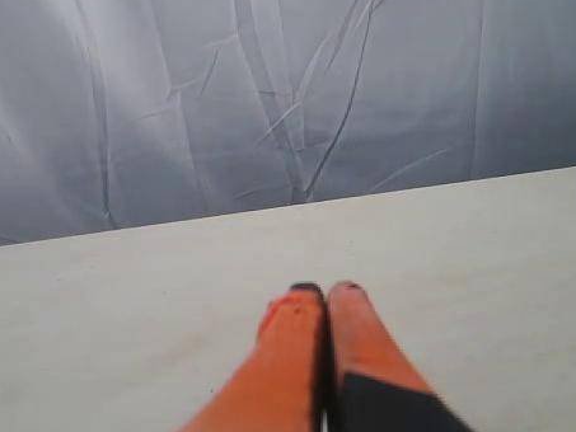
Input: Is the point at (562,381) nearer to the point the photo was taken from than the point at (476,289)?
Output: Yes
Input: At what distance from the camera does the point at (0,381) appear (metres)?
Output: Roughly 0.567 m from the viewpoint.
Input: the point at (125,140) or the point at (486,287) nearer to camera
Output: The point at (486,287) is closer to the camera.
